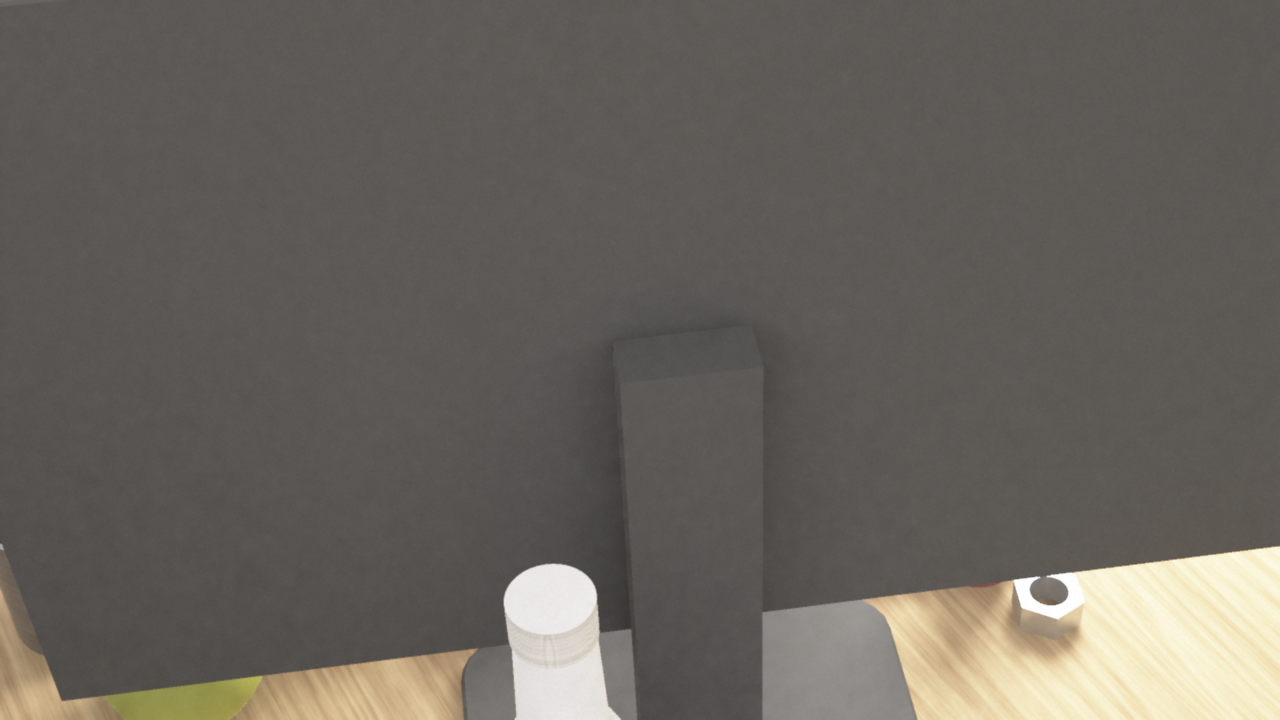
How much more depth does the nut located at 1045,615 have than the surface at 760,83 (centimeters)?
Around 29.8 cm deeper.

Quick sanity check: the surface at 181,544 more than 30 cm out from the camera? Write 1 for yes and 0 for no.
1

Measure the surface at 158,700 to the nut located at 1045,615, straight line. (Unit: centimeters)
That's roughly 43.9 cm.

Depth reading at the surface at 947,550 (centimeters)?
The surface at 947,550 sits about 86.3 cm away.

